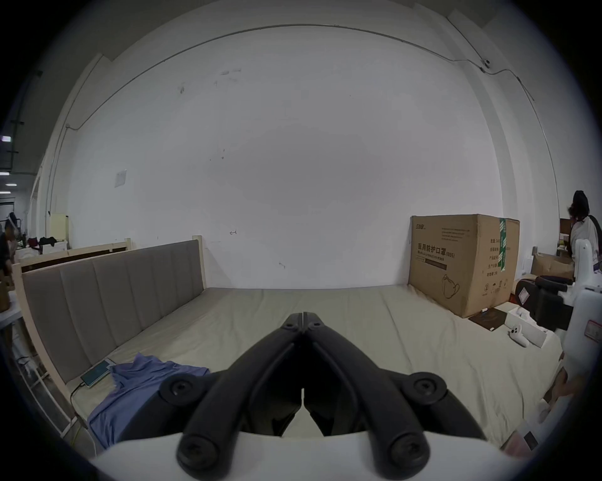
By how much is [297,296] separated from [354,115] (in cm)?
130.7

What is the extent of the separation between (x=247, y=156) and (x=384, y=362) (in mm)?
1323

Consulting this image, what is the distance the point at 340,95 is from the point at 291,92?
1.209 ft

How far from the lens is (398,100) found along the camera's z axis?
100.6 centimetres

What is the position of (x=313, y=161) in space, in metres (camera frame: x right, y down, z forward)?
(0.080, -0.526, 1.096)

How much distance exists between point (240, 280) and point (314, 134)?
1127mm

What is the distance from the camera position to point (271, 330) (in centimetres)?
65.9

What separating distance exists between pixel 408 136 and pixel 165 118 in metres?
2.083

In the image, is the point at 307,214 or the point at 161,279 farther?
the point at 307,214

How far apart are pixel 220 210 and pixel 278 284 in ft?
2.105

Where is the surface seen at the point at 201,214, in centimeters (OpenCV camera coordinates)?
(-70.7, -19.2, 113.5)

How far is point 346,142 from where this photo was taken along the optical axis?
1.076 metres

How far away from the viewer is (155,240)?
3.784ft

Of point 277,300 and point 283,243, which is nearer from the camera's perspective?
point 277,300

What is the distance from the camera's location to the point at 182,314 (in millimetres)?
724

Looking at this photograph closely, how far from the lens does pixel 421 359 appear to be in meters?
0.402

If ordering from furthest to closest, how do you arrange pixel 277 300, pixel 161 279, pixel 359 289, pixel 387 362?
pixel 359 289 → pixel 277 300 → pixel 161 279 → pixel 387 362

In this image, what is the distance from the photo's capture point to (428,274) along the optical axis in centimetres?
91.4

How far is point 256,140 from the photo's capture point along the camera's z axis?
1081 mm

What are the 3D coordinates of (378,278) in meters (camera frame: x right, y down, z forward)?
(0.544, 0.262, 1.163)

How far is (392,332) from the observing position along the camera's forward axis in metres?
0.590

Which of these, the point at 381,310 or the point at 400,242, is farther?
the point at 400,242

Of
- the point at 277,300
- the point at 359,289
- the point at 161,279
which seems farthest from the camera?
the point at 359,289
